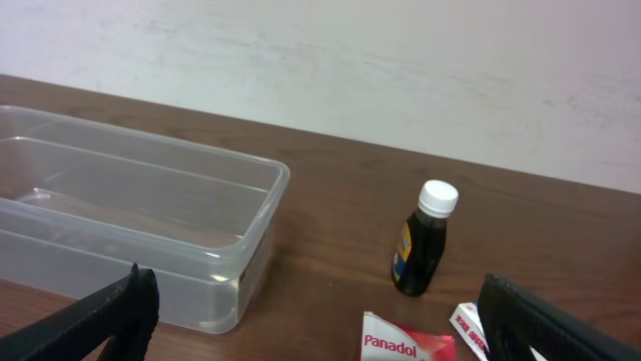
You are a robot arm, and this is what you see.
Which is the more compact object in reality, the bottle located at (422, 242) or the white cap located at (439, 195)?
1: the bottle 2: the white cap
2: the white cap

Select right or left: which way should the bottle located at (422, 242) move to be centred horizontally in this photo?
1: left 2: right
1: left

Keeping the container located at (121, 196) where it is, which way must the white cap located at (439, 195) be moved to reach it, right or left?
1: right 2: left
2: left

